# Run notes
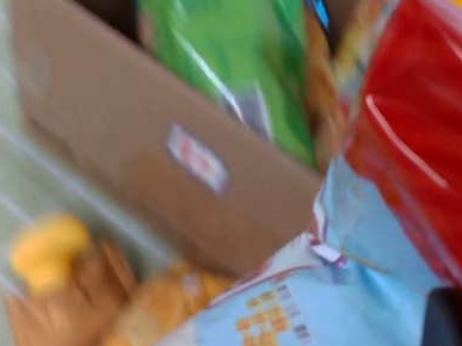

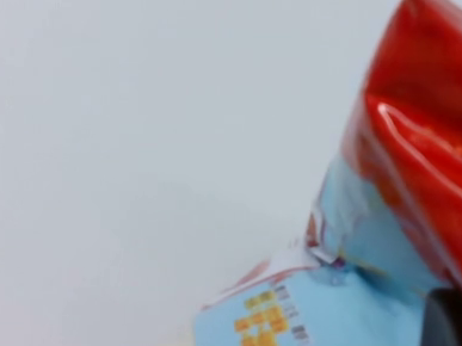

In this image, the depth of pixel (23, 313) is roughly 22.5 inches.
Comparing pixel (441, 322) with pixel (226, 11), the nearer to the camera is pixel (441, 322).
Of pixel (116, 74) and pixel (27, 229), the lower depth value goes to pixel (116, 74).
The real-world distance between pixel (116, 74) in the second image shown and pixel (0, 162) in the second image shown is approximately 5.7 inches.
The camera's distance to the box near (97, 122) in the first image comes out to 18.0 inches.
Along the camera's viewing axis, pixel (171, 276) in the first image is 17.8 inches out.
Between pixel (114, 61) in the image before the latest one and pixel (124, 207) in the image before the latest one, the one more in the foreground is pixel (114, 61) in the image before the latest one.
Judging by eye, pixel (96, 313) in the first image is 17.0 inches from the camera.
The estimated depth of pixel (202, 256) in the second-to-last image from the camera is 18.6 inches.
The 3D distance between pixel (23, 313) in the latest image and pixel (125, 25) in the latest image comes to 9.8 inches.
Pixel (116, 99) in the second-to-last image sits 16.8 inches from the camera.
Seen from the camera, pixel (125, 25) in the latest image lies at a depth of 18.4 inches.
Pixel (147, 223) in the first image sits 19.6 inches from the camera.
